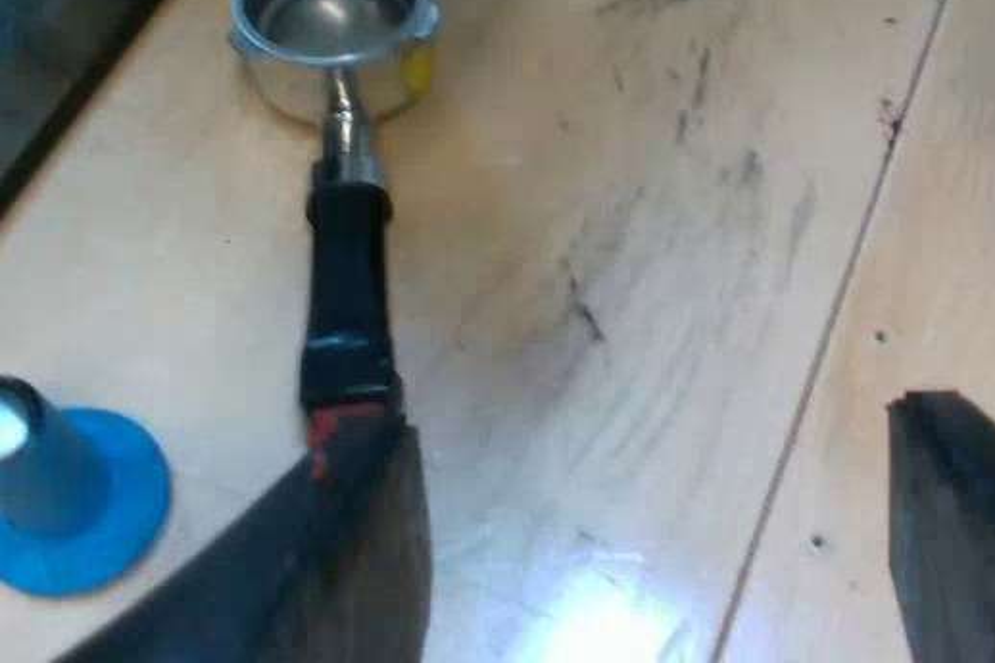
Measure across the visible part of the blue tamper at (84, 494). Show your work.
True size ≈ 4.8 cm
Opposite edges: (84, 408), (84, 590)
Size in the image = 590 - 408 = 182 px
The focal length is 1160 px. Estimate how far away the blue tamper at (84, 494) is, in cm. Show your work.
Distance = focal length × true size / size in the image = 1160 × 4.8 / 182 = 30.6 cm
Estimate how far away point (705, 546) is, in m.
0.331
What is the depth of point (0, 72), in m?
0.325
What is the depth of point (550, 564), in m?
0.324
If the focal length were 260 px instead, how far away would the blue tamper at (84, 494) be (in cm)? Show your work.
Distance = focal length × true size / size in the image = 260 × 4.8 / 182 = 6.9 cm
